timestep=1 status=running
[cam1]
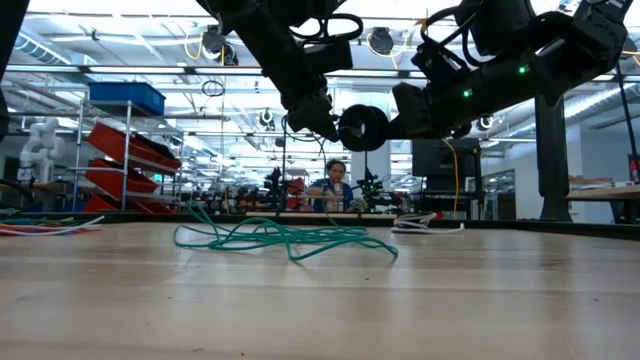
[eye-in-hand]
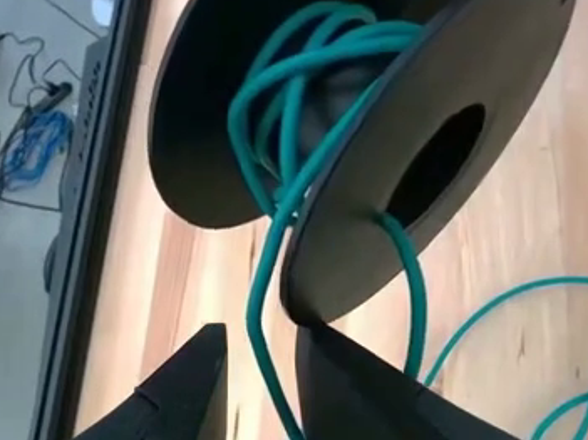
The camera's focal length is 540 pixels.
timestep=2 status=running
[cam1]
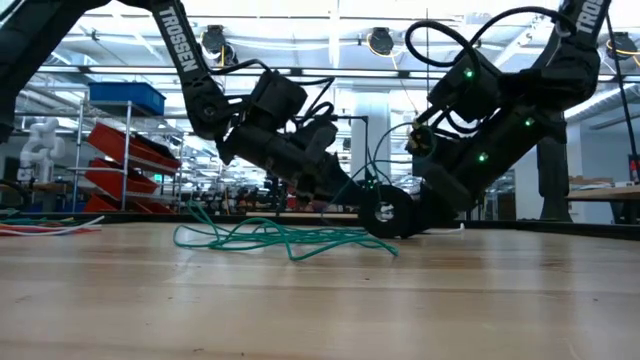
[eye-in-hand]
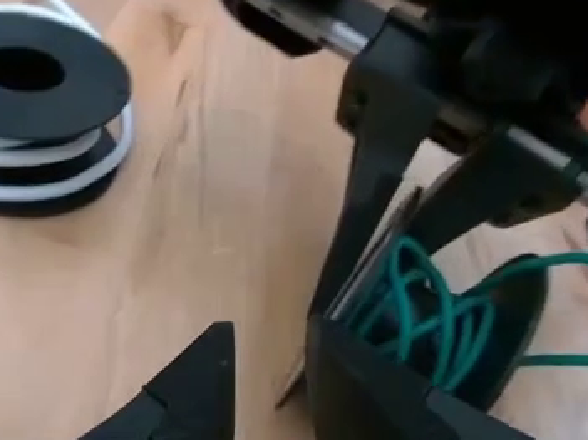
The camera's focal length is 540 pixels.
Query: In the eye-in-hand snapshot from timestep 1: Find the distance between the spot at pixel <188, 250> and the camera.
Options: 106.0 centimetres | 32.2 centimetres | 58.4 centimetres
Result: 32.2 centimetres
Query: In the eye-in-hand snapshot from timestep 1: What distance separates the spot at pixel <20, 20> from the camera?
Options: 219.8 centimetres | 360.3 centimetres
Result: 219.8 centimetres
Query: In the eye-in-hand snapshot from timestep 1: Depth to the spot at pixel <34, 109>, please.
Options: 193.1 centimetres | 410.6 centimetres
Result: 193.1 centimetres
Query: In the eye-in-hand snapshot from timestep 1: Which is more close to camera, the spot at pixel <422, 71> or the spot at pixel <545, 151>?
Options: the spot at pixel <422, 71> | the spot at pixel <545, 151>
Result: the spot at pixel <422, 71>
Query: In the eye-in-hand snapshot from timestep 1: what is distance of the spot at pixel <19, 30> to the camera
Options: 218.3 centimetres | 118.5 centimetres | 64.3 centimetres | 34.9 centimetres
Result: 218.3 centimetres
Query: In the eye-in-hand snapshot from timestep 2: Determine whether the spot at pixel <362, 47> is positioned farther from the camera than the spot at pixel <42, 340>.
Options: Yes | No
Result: Yes
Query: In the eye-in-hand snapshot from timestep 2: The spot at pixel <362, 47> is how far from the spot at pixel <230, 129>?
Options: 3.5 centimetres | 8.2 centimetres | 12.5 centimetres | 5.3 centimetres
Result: 8.2 centimetres
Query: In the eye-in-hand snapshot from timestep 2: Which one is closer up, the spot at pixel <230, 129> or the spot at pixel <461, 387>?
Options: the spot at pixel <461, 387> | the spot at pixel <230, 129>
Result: the spot at pixel <461, 387>
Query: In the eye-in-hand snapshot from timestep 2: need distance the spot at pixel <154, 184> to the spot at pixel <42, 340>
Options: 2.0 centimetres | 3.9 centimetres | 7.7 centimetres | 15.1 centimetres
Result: 7.7 centimetres
